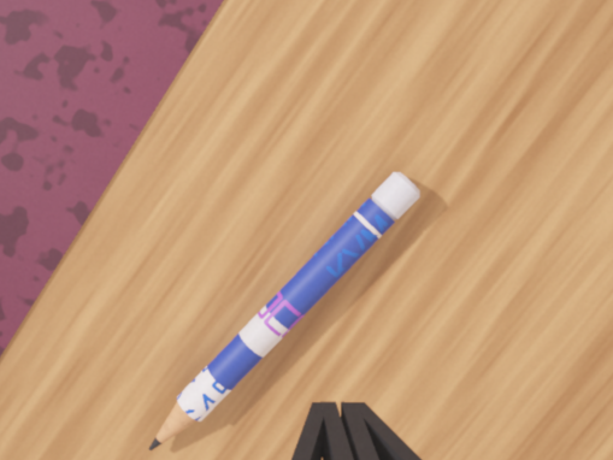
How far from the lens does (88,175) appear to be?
0.626 ft

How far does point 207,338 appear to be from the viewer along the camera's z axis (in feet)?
0.67

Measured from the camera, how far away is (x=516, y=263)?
0.21m

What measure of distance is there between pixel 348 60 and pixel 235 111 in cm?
3.2

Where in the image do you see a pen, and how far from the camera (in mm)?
(290, 304), 193 mm

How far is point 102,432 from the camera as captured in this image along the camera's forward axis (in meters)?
0.20

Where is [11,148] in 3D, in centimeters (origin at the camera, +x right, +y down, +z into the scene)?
(-7.8, -2.1, 18.8)

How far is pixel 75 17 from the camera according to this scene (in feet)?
0.60

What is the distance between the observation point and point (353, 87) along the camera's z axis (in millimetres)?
194

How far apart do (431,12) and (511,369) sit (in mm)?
101

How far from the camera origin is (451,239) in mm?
203

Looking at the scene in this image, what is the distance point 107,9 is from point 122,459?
124 mm

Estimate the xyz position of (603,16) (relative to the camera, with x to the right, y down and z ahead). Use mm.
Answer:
(77, -56, 196)

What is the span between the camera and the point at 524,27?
0.639 feet
